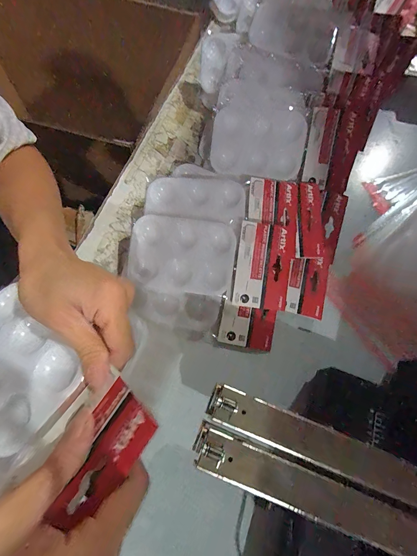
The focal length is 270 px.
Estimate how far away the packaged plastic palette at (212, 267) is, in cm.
32.9
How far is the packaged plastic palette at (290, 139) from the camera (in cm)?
39.1
